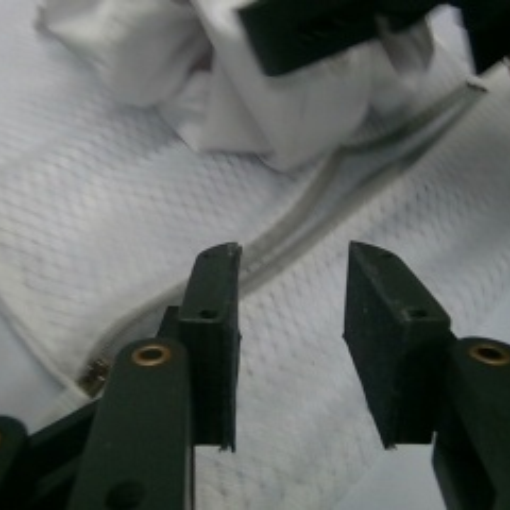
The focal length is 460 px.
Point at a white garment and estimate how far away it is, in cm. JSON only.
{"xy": [166, 47], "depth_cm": 19.7}
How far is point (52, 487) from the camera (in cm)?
6.0
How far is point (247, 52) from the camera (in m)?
0.170
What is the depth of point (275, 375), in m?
0.152
